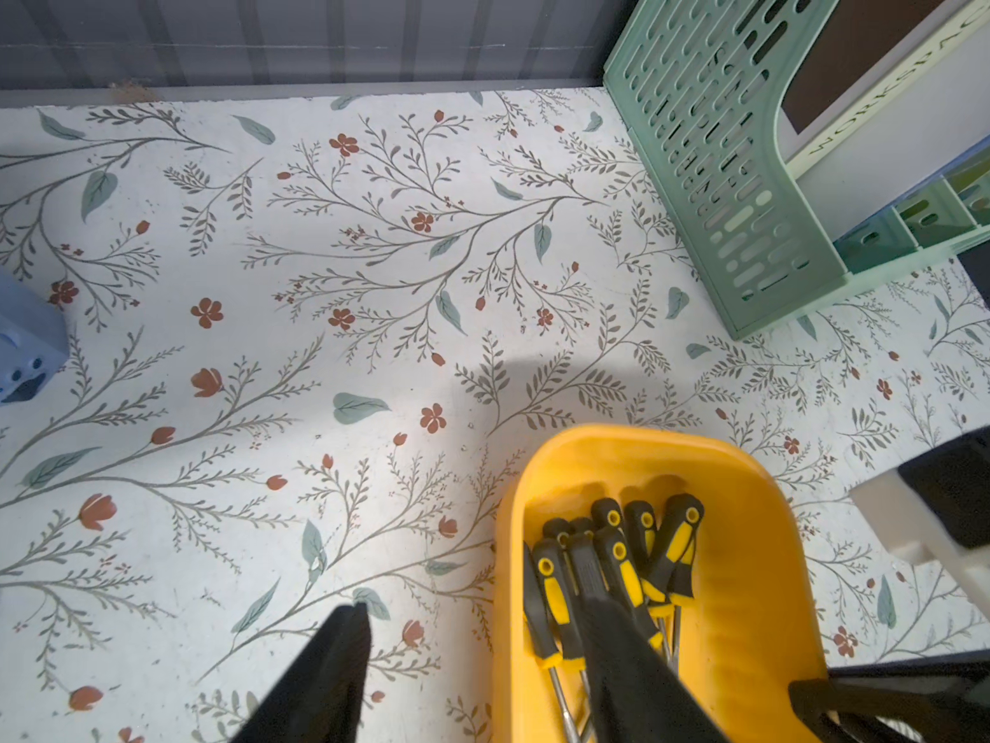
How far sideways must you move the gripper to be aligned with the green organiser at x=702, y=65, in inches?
right: 6.4
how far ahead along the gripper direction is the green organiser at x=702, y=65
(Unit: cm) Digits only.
29.7
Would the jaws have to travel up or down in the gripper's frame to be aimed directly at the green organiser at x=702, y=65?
up
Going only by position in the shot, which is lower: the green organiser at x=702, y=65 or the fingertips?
the fingertips
